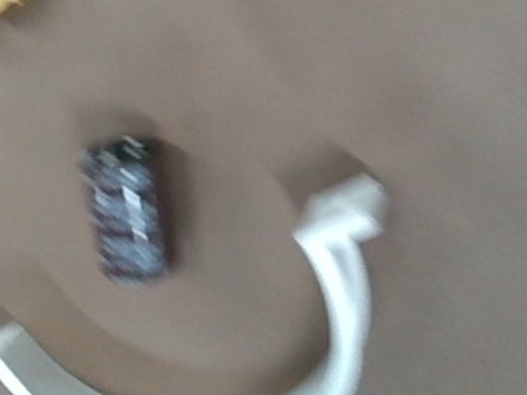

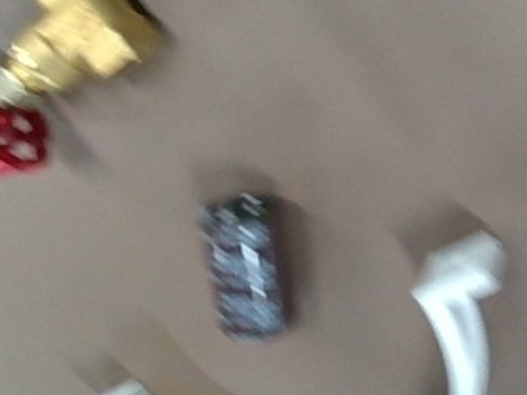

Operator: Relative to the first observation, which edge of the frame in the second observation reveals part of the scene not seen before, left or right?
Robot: left
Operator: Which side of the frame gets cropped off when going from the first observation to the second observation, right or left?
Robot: right
